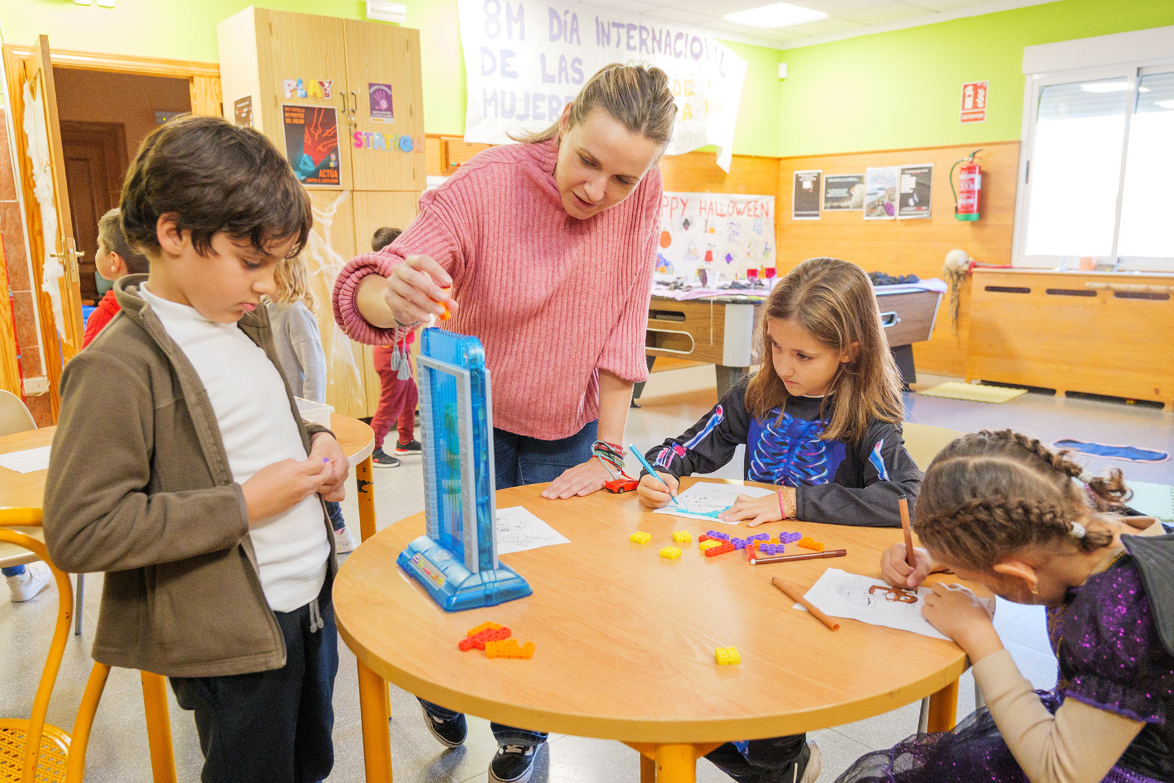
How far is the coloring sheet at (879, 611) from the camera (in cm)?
100.7
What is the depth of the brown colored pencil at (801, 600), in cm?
98.2
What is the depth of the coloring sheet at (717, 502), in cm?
140.9
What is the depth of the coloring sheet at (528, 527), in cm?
122.4
